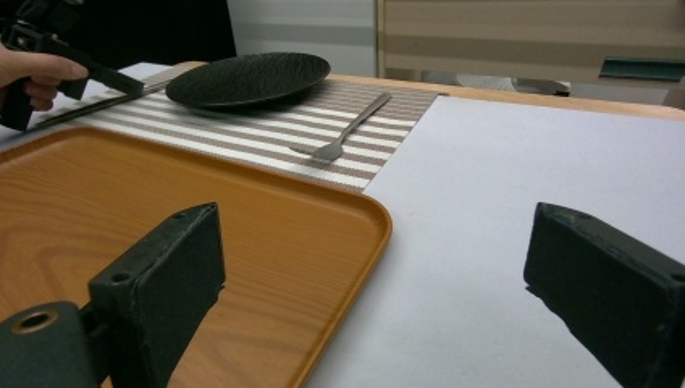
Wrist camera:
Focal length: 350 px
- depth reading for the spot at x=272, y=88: 443 mm
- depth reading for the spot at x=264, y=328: 171 mm
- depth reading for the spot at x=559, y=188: 252 mm
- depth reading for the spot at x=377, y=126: 353 mm
